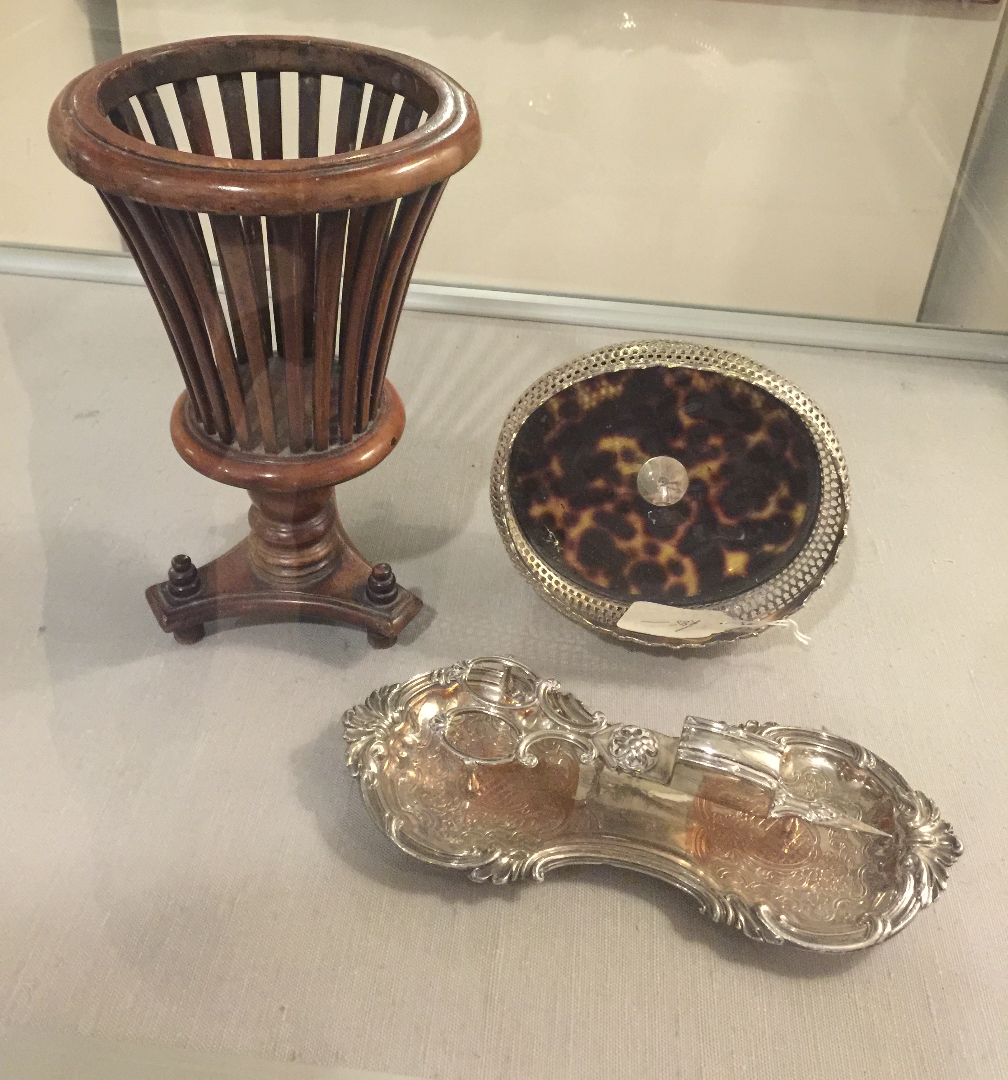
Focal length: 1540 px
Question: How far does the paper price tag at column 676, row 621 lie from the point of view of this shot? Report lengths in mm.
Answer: The camera is 652mm from the paper price tag at column 676, row 621.

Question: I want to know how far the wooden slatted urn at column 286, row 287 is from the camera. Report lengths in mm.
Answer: The camera is 572mm from the wooden slatted urn at column 286, row 287.

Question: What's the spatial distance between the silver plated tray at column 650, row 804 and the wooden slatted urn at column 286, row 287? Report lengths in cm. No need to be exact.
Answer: It comes to 24cm.

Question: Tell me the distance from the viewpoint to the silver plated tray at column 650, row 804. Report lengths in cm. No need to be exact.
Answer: Around 60cm.

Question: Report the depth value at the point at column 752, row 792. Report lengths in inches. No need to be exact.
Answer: Approximately 23in.

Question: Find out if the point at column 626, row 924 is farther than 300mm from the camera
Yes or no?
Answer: yes

